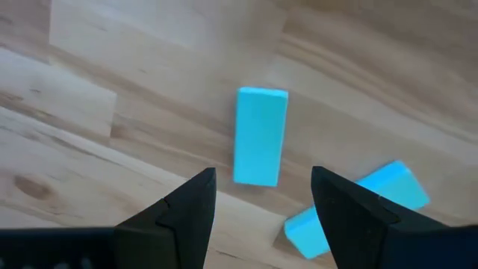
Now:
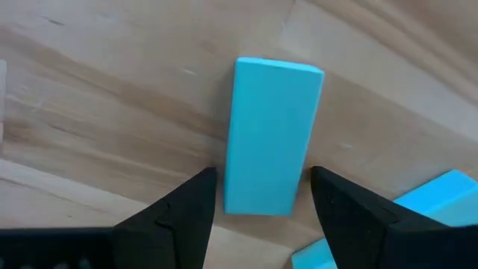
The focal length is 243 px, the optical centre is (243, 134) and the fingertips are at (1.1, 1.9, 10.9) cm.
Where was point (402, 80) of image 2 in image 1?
[348, 98]
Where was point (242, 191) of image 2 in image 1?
[242, 167]
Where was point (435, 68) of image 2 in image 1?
[369, 90]
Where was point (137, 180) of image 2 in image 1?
[180, 162]
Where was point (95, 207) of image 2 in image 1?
[156, 180]
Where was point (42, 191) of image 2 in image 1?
[128, 168]
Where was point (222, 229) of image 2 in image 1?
[232, 198]
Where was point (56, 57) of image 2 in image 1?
[142, 90]
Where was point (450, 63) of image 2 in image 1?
[379, 87]
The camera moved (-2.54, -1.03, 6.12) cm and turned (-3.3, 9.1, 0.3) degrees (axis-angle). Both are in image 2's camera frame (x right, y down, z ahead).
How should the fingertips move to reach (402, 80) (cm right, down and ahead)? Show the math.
Match in image 1: (348, 98)
Lens distortion: small
Without the rotation = (348, 98) rotated by (3.3, -9.1, -0.3) degrees = (305, 85)
Disparity in x = 305 - 402 = -97 px
Pixels from centre = 305 - 243 = 62 px
Depth = (focal length × move right - pixels from centre × move ahead) / disparity = (243 × (-2.54) - 62 × 6.12) / (-97) = (-617.22 - 379.44) / (-97) = -996.66 / (-97) = 10.3 cm
Right of the camera = (x - centre x) × depth / focal length = (402 - 243) × 10.3 / 243 = 6.7 cm
Down from the camera = (y - centre y) × depth / focal length = (80 - 134) × 10.3 / 243 = -2.3 cm
From the fingertips = (right, down, depth) - fingertips = (6.7, -2.3, 10.3) - (1.1, 1.9, 10.9) = (5.6, -4.2, -0.6) cm
Between the fingers? no
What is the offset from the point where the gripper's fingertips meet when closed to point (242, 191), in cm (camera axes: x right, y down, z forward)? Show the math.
Match in image 1: (242, 167)
Lens distortion: small
Without the rotation = (242, 167) rotated by (3.3, -9.1, -0.3) degrees = (203, 153)
Disparity in x = 203 - 242 = -39 px
Pixels from centre = 203 - 243 = -40 px
Depth = (focal length × move right - pixels from centre × move ahead) / disparity = (243 × (-2.54) - (-40) × 6.12) / (-39) = (-617.22 - (-244.8)) / (-39) = -372.42 / (-39) = 9.5 cm
Right of the camera = (x - centre x) × depth / focal length = (242 - 243) × 9.5 / 243 = 0.0 cm
Down from the camera = (y - centre y) × depth / focal length = (191 - 134) × 9.5 / 243 = 2.2 cm
From the fingertips = (right, down, depth) - fingertips = (0.0, 2.2, 9.5) - (1.1, 1.9, 10.9) = (-1.1, 0.3, -1.4) cm
Between the fingers? yes
